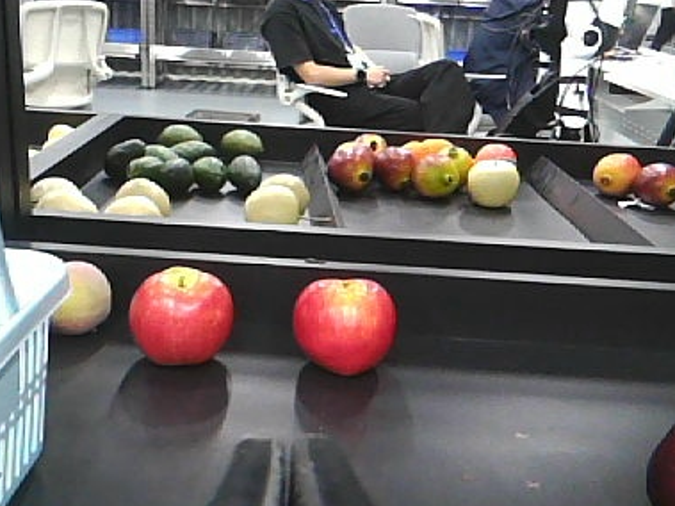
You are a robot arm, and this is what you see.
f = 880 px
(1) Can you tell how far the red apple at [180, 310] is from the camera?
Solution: ~79.8 cm.
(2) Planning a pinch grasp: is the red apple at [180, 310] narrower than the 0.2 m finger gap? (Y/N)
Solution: Y.
